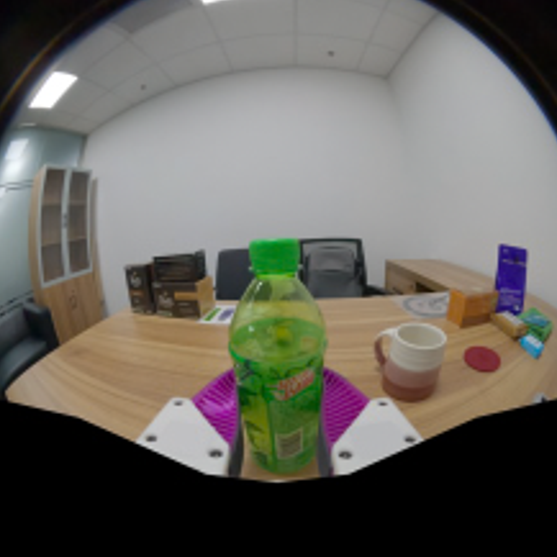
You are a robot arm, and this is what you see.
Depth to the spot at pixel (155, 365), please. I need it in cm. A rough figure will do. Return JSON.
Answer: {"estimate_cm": 32}
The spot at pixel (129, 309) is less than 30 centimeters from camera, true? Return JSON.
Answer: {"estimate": false}
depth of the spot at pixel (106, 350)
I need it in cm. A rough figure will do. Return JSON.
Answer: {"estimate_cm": 35}
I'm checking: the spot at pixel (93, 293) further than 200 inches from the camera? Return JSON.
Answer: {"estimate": false}
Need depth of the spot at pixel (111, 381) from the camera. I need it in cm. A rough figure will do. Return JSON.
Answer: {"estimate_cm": 26}
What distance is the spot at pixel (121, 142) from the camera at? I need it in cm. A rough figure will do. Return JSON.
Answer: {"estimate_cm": 153}
